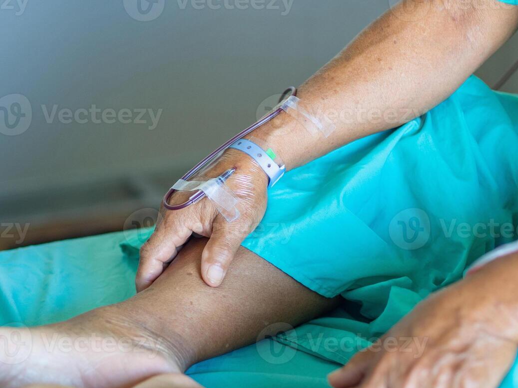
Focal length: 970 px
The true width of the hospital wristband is 2.1 cm.
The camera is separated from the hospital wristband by 102.1 cm.
